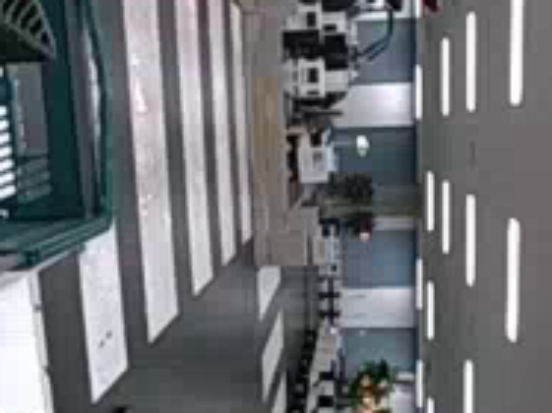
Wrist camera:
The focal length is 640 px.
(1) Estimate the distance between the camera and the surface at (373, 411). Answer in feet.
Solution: 32
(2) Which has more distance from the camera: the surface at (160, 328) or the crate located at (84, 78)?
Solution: surface at (160, 328)
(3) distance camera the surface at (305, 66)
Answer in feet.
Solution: 29
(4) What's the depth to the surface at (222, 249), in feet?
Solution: 17
